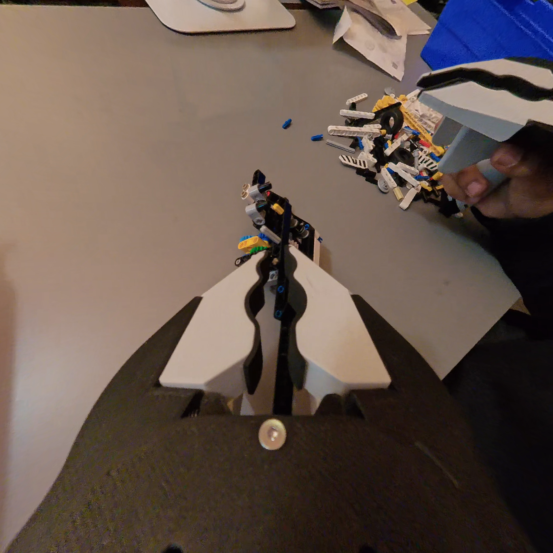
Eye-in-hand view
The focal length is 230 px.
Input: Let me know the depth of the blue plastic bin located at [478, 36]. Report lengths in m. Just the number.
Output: 0.374
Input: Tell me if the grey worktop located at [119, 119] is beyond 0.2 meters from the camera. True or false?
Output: True.
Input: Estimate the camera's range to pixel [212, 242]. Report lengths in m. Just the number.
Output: 0.212
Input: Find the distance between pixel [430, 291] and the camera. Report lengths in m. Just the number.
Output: 0.247
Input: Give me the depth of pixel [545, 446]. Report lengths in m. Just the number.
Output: 0.175
